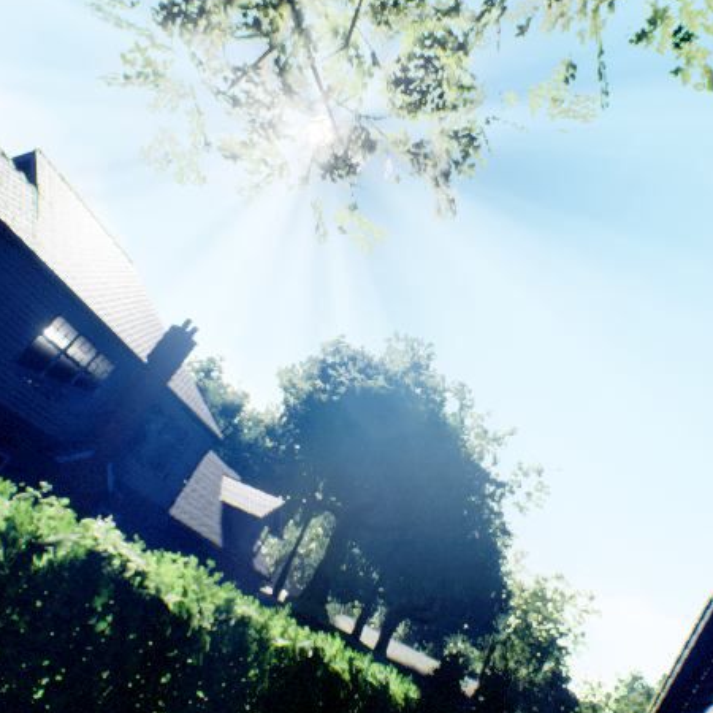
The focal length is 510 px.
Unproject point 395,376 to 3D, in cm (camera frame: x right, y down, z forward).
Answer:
(421, 202, 5279)

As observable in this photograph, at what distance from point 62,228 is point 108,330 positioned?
12.2ft

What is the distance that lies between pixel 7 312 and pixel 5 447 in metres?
3.78

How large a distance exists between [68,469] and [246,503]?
12467 mm

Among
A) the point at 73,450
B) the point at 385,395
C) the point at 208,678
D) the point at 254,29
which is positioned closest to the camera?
the point at 254,29

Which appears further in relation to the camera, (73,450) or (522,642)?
(522,642)

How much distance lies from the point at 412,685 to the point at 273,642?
15.3m

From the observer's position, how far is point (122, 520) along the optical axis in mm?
18739

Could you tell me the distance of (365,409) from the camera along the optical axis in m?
48.4

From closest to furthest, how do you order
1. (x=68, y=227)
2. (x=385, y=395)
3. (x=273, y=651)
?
(x=273, y=651)
(x=68, y=227)
(x=385, y=395)

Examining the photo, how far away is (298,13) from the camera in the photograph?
5.40 meters

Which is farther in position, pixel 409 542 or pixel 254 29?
pixel 409 542

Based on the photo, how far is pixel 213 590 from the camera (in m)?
8.51

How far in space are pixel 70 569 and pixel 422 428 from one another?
49611 millimetres

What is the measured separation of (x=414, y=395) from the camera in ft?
167

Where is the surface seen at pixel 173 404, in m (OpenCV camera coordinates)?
(-6.86, 1.81, 19.55)

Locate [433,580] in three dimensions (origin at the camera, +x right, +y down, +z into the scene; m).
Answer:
(9.61, 27.35, 62.87)

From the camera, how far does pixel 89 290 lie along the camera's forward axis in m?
15.9

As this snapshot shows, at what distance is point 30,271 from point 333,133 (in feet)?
30.9

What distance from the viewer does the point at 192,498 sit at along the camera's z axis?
23402 mm

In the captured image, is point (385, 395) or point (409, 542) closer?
point (385, 395)

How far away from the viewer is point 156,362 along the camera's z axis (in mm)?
17649

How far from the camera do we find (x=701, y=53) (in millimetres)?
4343
